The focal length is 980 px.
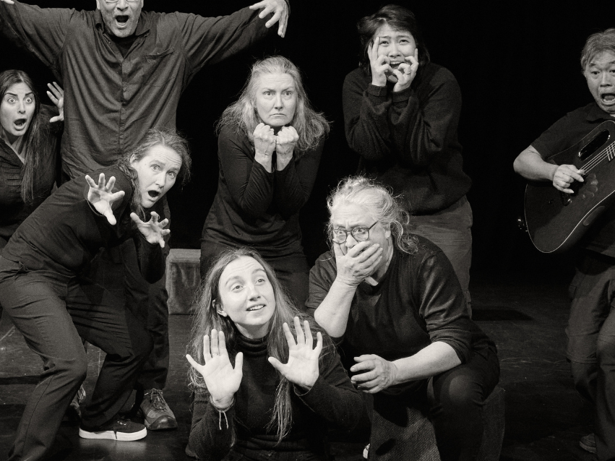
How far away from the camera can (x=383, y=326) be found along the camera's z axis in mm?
2994

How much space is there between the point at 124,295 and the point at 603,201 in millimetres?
1700

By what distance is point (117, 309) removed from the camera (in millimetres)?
3472

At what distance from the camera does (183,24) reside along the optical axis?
12.4ft

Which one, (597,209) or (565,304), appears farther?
(565,304)

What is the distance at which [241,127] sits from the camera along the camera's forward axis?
349 cm

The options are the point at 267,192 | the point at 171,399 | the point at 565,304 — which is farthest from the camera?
the point at 565,304

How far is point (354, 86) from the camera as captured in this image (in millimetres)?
3567

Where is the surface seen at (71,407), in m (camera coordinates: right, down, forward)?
(-0.93, 0.70, 3.83)

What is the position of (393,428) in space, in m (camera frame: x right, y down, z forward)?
(0.28, 0.64, 3.23)

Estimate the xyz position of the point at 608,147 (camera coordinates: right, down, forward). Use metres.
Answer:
(1.03, -0.29, 3.46)

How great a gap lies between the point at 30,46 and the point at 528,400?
2507 mm

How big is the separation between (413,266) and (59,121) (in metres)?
1.82

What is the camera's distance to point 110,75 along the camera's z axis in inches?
143

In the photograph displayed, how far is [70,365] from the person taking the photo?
304 centimetres

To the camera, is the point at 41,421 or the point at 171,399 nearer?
the point at 41,421

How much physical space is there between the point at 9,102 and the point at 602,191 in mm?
2276

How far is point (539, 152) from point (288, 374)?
5.38 ft

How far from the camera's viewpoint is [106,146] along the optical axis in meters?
3.64

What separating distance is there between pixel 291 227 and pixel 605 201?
108 cm

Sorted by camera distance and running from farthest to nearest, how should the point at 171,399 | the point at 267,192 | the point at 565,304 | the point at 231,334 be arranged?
1. the point at 565,304
2. the point at 171,399
3. the point at 267,192
4. the point at 231,334

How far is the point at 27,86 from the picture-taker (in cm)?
389
